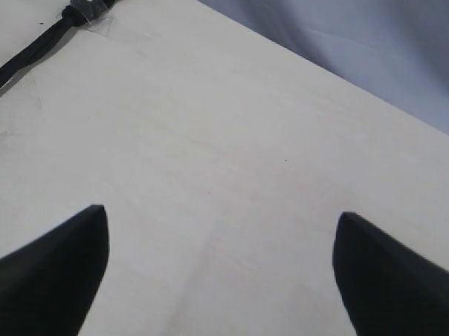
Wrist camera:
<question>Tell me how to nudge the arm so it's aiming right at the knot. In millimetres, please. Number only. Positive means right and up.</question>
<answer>(-135, +68)</answer>
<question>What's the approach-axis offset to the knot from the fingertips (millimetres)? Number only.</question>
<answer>317</answer>
